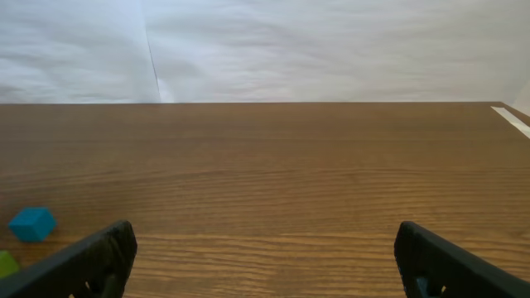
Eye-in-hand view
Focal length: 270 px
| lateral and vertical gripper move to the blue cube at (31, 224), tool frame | Left: 25.7 centimetres; down: 13.6 centimetres. |
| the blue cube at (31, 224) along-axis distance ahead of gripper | 14.3 centimetres. |
